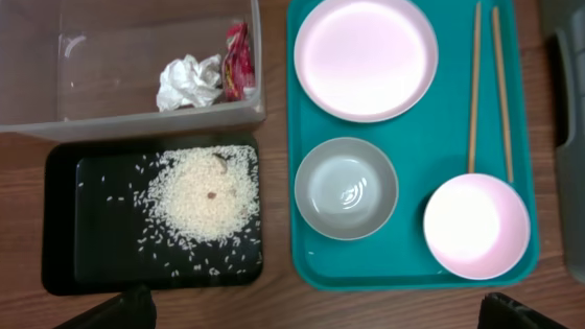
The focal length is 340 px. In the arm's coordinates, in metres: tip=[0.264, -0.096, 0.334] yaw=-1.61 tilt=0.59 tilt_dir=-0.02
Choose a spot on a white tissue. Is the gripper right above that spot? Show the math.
White tissue: pixel (187, 80)
Going straight down, the gripper lands at: (320, 247)
Gap right in the image ≈ -0.166 m
Gap up in the image ≈ 0.204 m
Image right, in the arm's axes = (cos(yaw), sin(yaw)) = (cos(-1.61), sin(-1.61)) = (-0.039, -0.999)
Image up, in the arm's axes = (-sin(yaw), cos(yaw)) = (0.999, -0.039)
Move = gap right × image right + gap up × image up = -0.166 × (-0.039, -0.999) + 0.204 × (0.999, -0.039) = (0.210, 0.158) m
Target = tip + move = (0.264, -0.096) + (0.210, 0.158) = (0.474, 0.062) m
Length of the move = √(0.210² + 0.158²) = 0.263 m
Lined up (within 0.02 m)? 0.263 ≥ 0.02, so no
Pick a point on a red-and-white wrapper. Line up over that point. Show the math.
Red-and-white wrapper: pixel (236, 60)
Going straight down, the gripper lands at: (320, 247)
Gap right in the image ≈ -0.110 m
Gap up in the image ≈ 0.238 m
Image right, in the arm's axes = (cos(yaw), sin(yaw)) = (cos(-1.61), sin(-1.61)) = (-0.039, -0.999)
Image up, in the arm's axes = (-sin(yaw), cos(yaw)) = (0.999, -0.039)
Move = gap right × image right + gap up × image up = -0.110 × (-0.039, -0.999) + 0.238 × (0.999, -0.039) = (0.242, 0.101) m
Target = tip + move = (0.264, -0.096) + (0.242, 0.101) = (0.506, 0.005) m
Length of the move = √(0.242² + 0.101²) = 0.262 m
Lined up already (within 0.02 m)? 0.262 ≥ 0.02, so no
